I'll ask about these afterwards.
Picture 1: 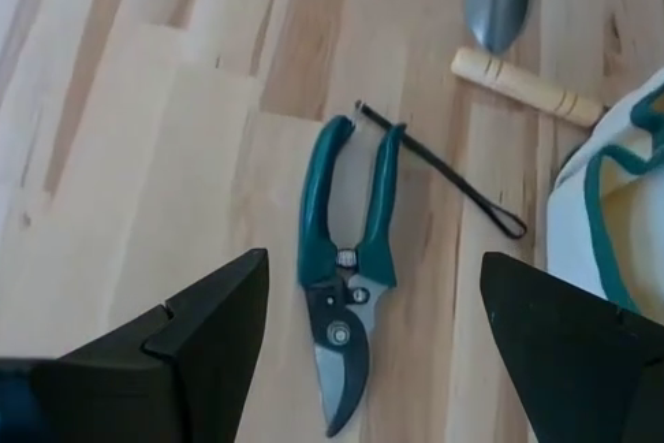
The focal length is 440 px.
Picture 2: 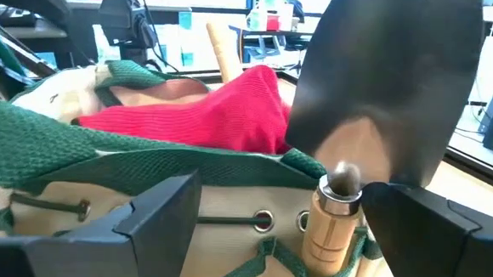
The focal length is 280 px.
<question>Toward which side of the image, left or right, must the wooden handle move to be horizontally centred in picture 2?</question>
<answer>left</answer>
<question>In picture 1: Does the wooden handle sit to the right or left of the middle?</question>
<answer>right</answer>
